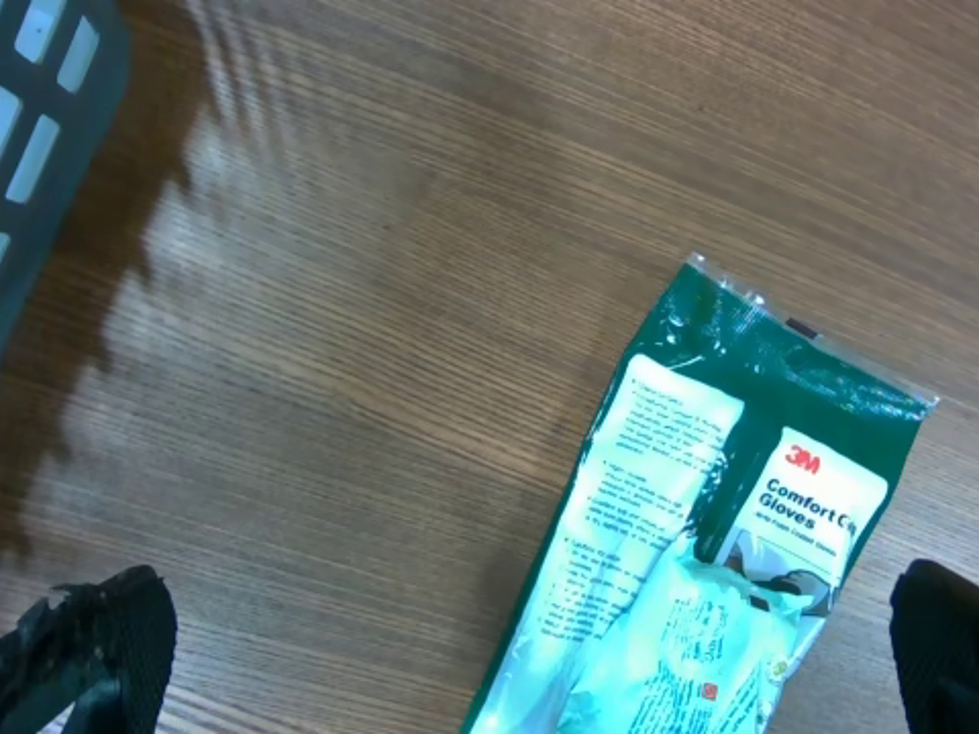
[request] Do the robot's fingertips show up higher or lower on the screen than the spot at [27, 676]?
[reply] Higher
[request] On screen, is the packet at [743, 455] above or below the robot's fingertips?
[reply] Above
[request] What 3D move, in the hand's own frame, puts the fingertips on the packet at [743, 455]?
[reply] Right 8.0 centimetres, down 8.0 centimetres and forward 15.8 centimetres
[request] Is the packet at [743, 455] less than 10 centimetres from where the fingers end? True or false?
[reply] False
